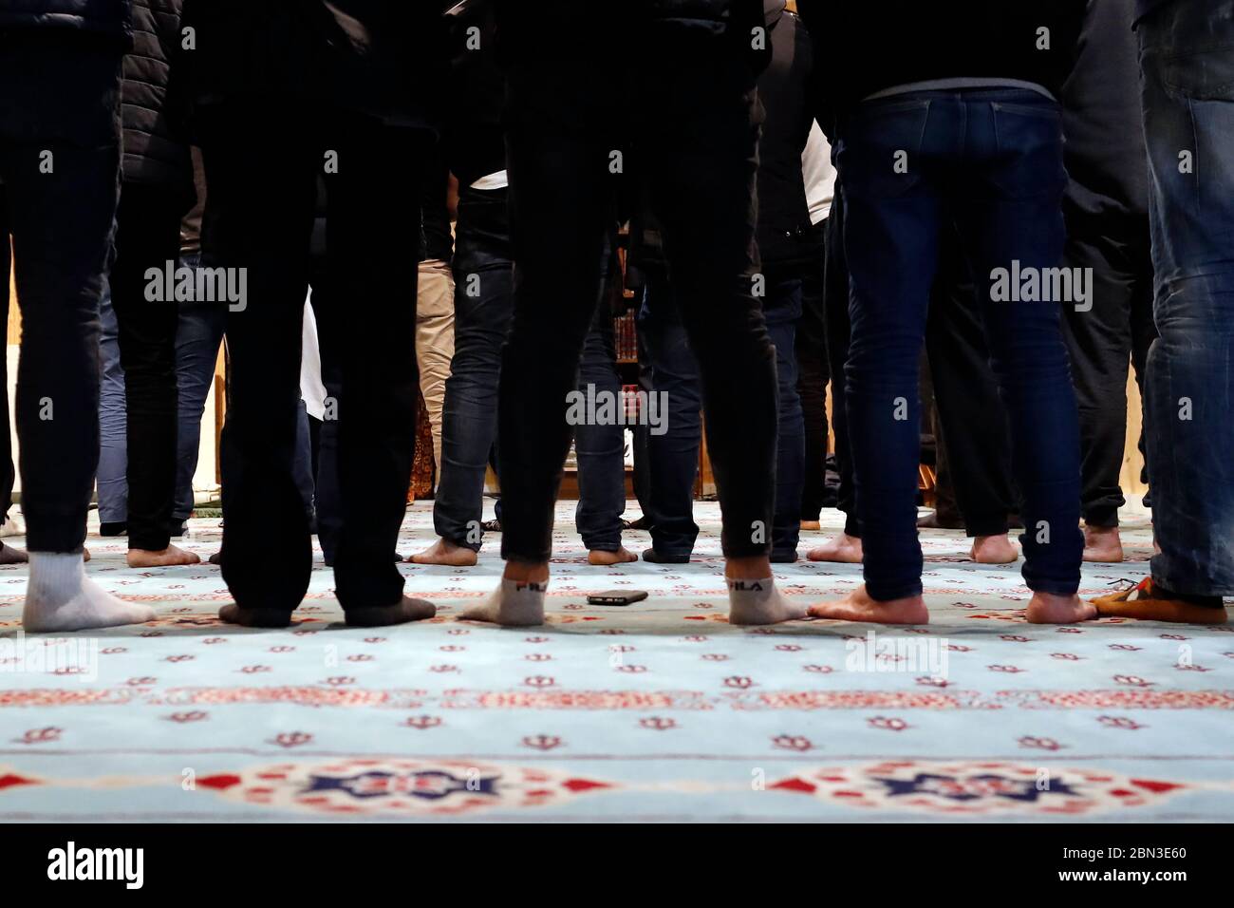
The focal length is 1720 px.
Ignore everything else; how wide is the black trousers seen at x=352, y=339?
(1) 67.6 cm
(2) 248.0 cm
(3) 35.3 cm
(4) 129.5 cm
3

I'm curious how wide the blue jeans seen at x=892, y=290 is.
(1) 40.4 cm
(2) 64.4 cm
1

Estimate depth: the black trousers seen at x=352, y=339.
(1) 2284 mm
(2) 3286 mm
2

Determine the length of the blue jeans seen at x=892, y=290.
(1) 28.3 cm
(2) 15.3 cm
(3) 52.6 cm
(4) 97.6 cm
4

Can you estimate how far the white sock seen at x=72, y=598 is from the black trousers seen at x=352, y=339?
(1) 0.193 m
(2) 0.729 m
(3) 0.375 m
2

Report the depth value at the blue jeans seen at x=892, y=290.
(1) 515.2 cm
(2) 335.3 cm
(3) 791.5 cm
2

